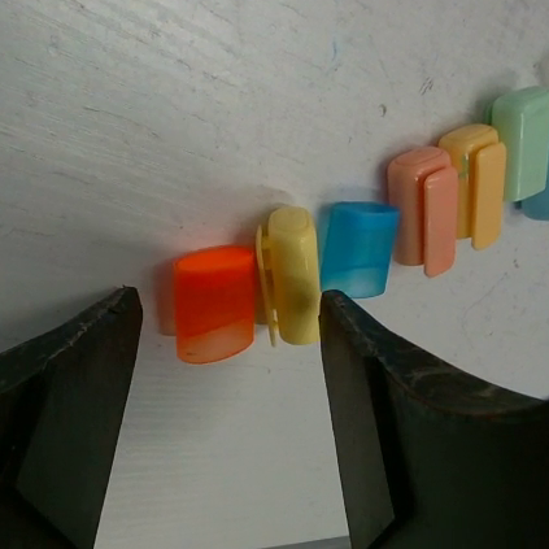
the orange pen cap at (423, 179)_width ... 20 mm
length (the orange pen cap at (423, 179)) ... 42 mm
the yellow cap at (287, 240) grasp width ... 17 mm
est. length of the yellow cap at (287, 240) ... 42 mm
